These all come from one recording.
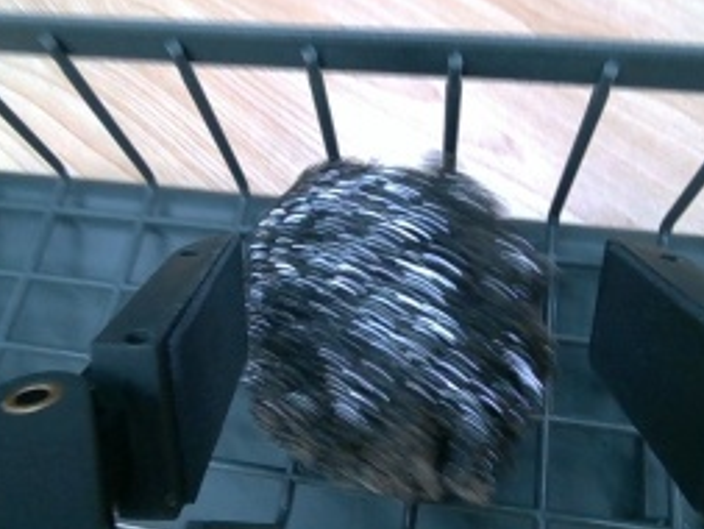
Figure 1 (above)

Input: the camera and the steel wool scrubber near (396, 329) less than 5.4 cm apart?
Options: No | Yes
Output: No
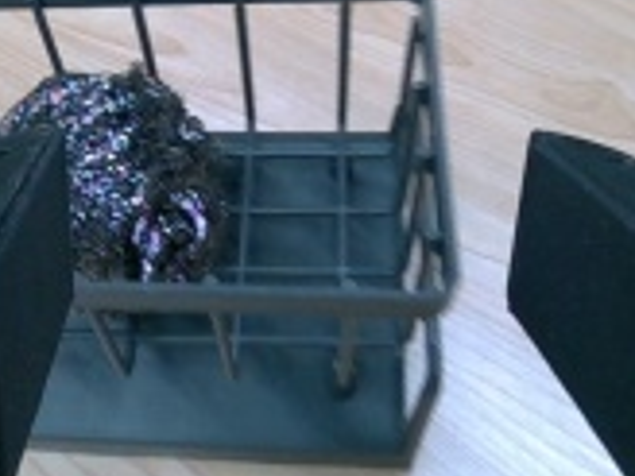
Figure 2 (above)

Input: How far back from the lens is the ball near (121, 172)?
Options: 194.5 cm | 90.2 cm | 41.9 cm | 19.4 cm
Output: 19.4 cm
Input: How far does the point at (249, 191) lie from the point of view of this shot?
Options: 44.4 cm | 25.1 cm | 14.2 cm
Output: 25.1 cm
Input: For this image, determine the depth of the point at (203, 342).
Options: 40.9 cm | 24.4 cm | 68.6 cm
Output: 24.4 cm
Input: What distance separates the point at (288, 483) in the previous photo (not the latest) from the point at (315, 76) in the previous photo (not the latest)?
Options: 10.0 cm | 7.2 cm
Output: 10.0 cm
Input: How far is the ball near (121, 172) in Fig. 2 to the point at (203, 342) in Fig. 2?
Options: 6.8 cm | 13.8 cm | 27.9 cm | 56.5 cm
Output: 6.8 cm
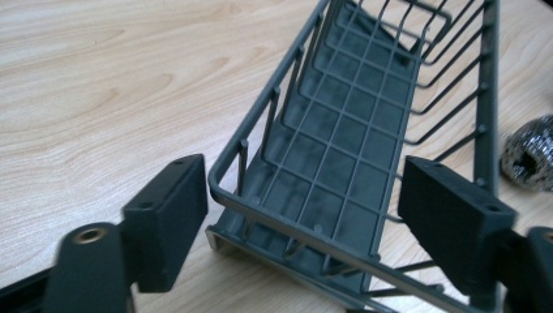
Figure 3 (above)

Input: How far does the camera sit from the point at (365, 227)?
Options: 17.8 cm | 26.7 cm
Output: 17.8 cm
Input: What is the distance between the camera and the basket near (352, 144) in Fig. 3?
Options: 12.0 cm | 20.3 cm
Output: 20.3 cm
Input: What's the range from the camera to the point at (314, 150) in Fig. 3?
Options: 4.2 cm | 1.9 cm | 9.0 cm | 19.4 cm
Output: 19.4 cm
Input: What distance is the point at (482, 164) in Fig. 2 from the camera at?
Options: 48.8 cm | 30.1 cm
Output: 30.1 cm
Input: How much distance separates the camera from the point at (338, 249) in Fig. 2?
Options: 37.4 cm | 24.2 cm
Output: 24.2 cm
